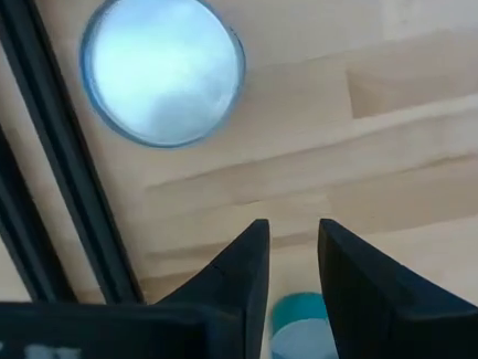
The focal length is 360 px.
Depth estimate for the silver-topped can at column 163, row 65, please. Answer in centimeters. It's roughly 15.0 cm from the lens.
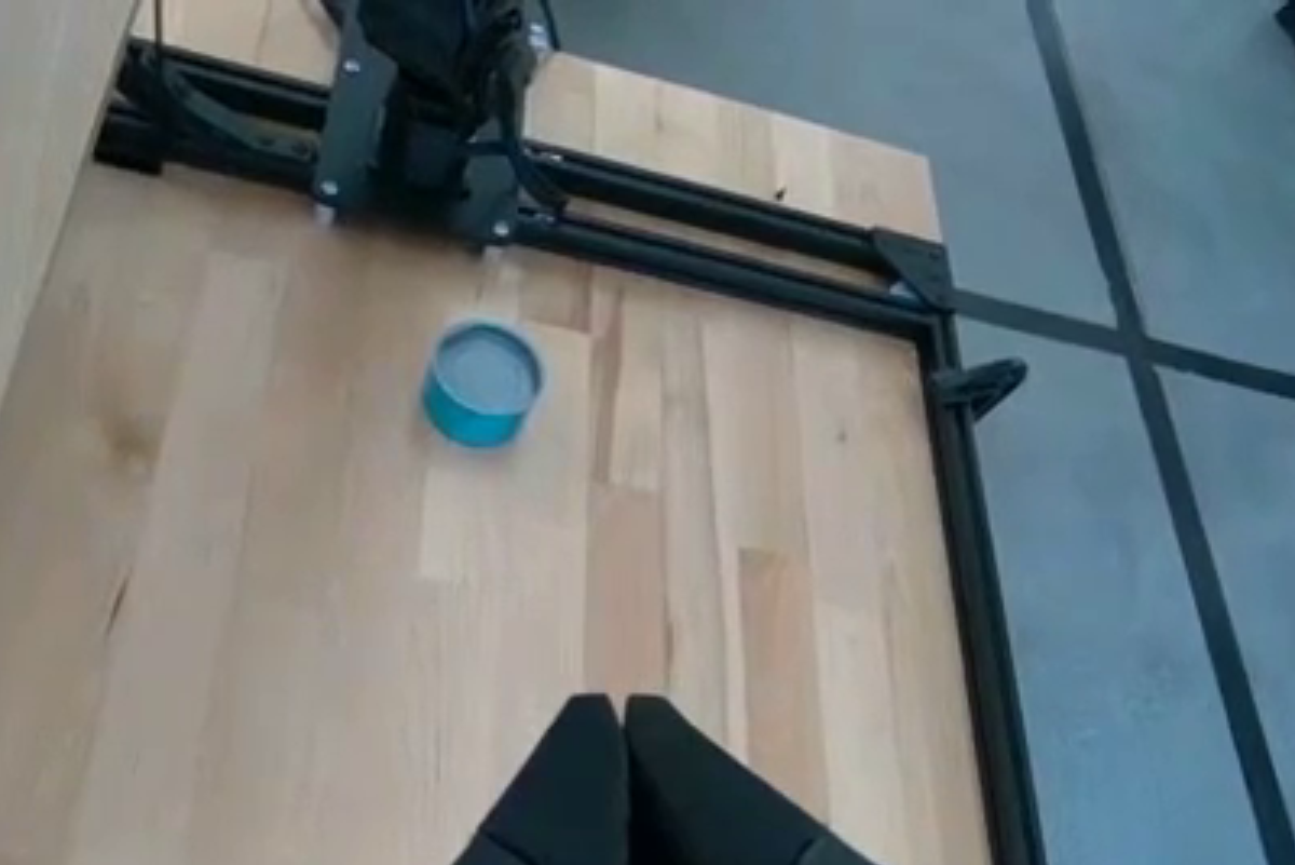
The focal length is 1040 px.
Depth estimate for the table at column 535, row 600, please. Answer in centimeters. It's roughly 57.0 cm from the lens.
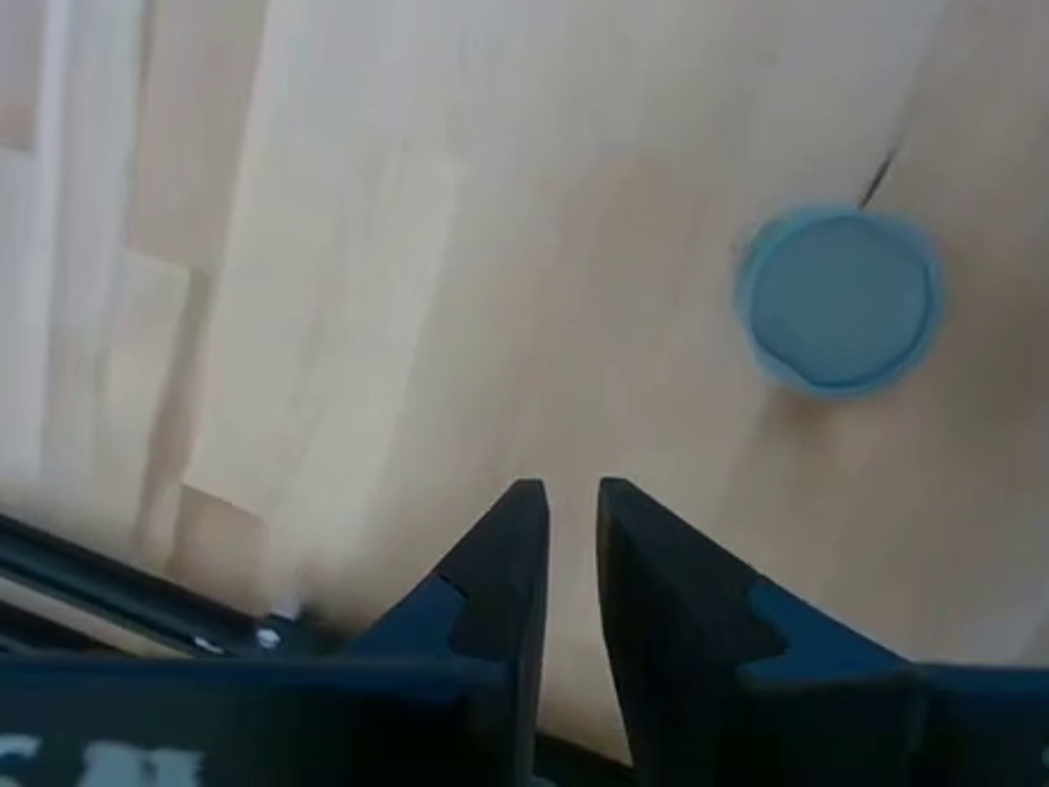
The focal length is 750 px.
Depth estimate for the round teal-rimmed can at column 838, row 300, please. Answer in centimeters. It's roughly 25.6 cm from the lens.
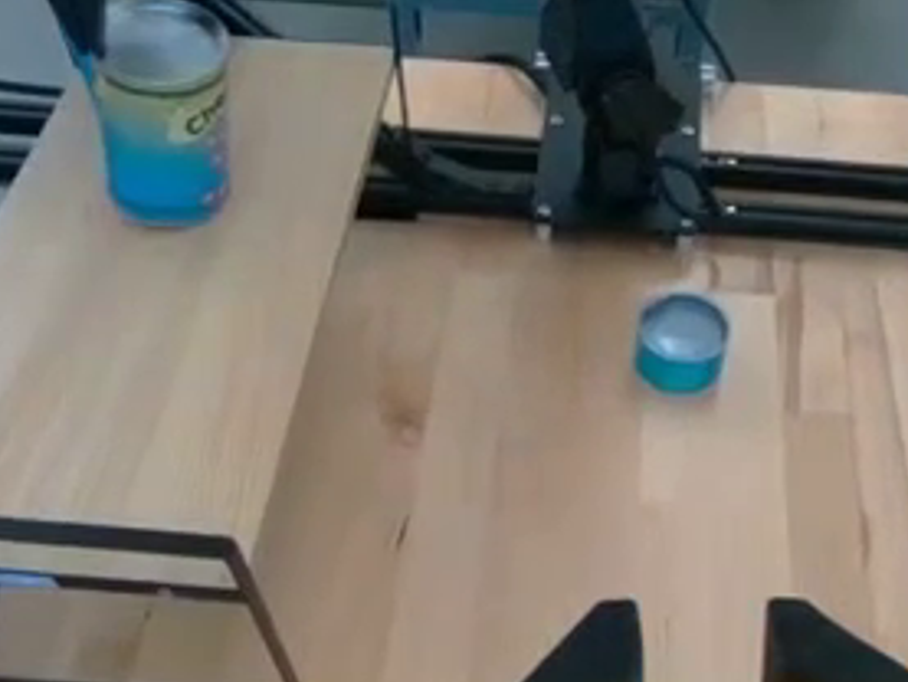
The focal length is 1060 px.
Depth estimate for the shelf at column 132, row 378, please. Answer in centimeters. It's roughly 52.8 cm from the lens.
